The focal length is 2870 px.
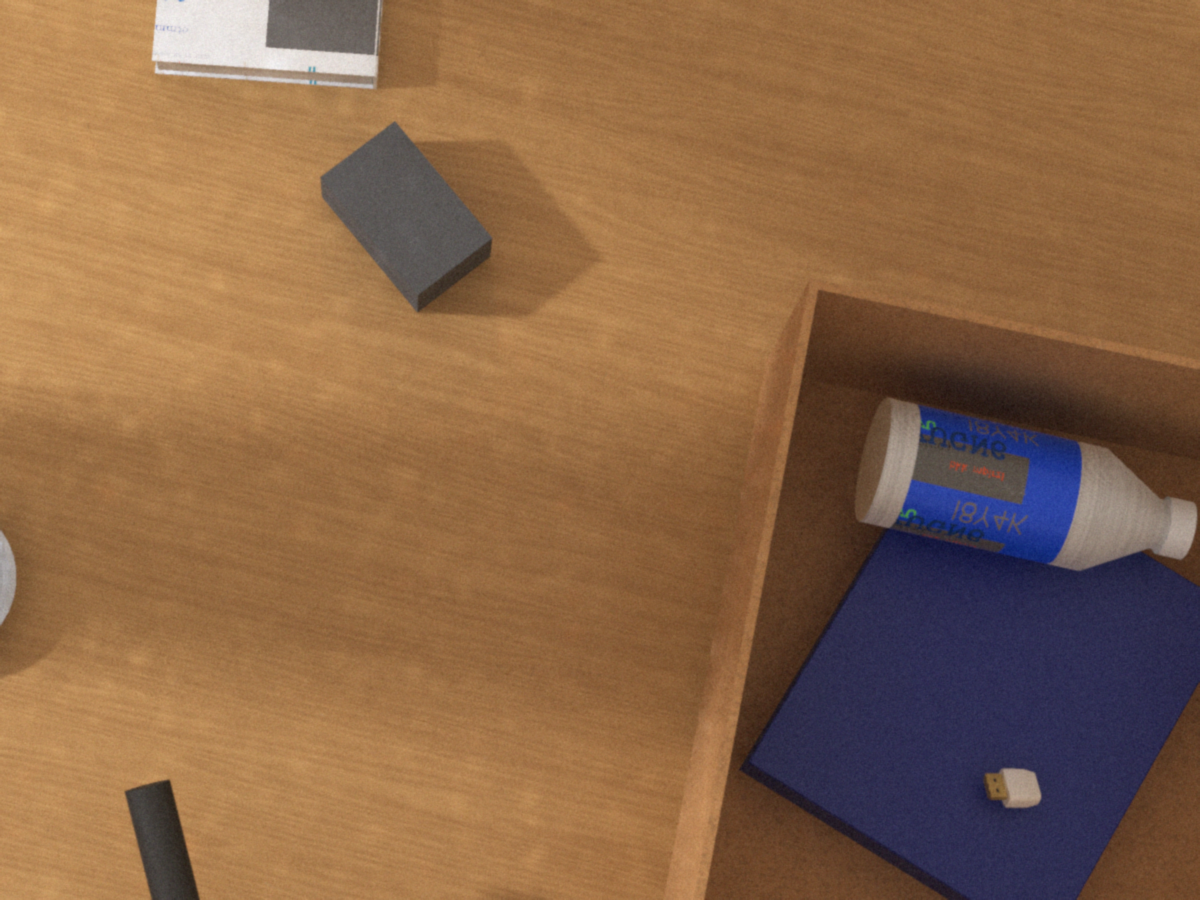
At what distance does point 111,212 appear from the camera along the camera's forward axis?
1.537 m

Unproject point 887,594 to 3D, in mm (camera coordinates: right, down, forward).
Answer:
(148, 74, 1480)

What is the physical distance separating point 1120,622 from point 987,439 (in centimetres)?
13.1

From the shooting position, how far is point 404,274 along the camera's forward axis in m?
1.503

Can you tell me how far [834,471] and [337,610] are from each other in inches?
10.77

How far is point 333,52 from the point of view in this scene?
154.2 cm

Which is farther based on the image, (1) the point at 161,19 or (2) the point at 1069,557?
(1) the point at 161,19

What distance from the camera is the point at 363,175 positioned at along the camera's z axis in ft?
4.964

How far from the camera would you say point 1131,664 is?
4.858 feet

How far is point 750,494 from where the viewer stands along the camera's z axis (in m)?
1.465

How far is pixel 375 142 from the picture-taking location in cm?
151.7

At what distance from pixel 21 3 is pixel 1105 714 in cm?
69.1

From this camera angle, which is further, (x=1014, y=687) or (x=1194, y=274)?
(x=1194, y=274)

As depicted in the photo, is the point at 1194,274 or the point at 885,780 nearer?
the point at 885,780

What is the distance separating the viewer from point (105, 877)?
146.3 cm

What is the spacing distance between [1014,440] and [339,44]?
0.421 meters

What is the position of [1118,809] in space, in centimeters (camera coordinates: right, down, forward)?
(26.4, 18.3, 146.4)

